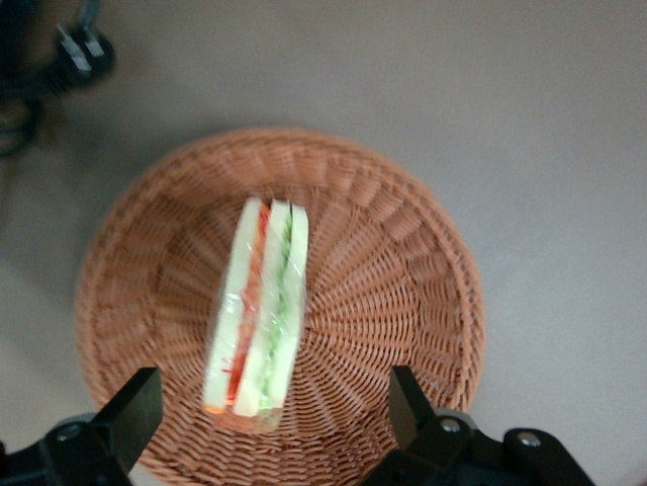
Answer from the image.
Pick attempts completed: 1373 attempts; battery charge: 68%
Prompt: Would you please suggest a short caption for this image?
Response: Wrapped sandwich in a woven basket

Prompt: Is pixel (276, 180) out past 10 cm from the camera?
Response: yes

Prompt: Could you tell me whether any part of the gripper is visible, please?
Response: Yes, its black fingers are visible along the bottom edge.

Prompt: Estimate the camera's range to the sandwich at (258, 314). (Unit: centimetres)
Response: 23.9 cm from the camera.

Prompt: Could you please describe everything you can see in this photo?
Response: A round, brown woven basket sits on a plain grey surface, holding a sandwich in clear wrapping with white bread and red and green fillings. Two black gripper fingers reach in from the bottom edge. A blurry dark object that looks like a cable or connector is in the top left corner.

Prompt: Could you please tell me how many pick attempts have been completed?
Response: 1373 pick attempts have been completed.

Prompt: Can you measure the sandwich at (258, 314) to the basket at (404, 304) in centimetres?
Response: Estimated: 12.8 cm.

